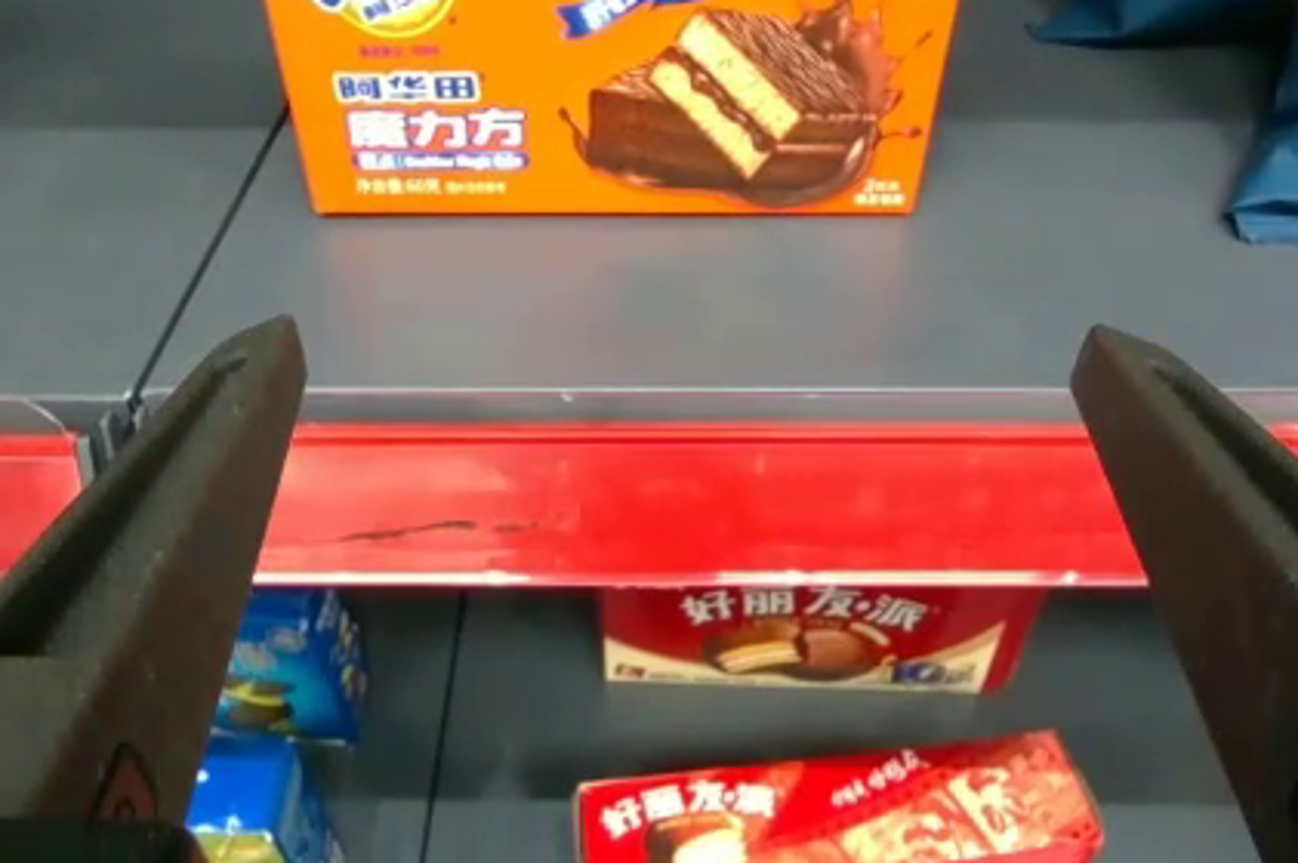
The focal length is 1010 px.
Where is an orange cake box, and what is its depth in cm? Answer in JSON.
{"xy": [612, 20], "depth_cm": 27.2}
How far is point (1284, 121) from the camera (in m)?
0.308
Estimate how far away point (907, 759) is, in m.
0.505
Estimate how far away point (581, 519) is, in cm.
24.7
